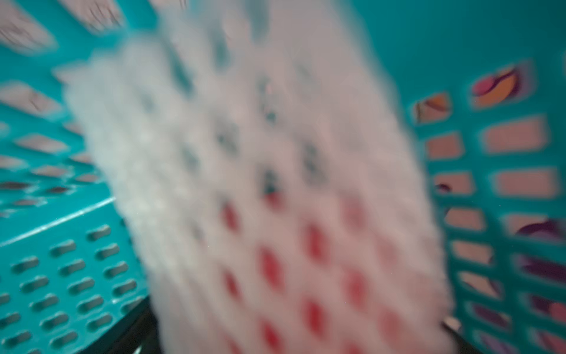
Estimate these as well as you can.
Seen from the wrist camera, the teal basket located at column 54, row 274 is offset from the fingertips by 10.4 cm left.
